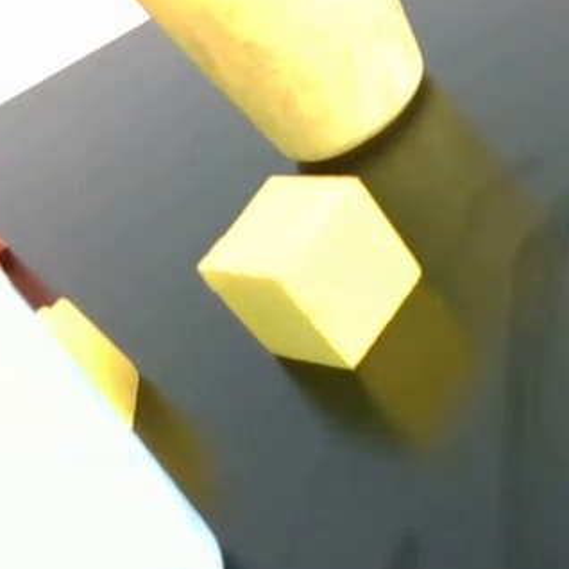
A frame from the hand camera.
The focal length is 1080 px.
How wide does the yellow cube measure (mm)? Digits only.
42
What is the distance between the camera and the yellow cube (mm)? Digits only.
229
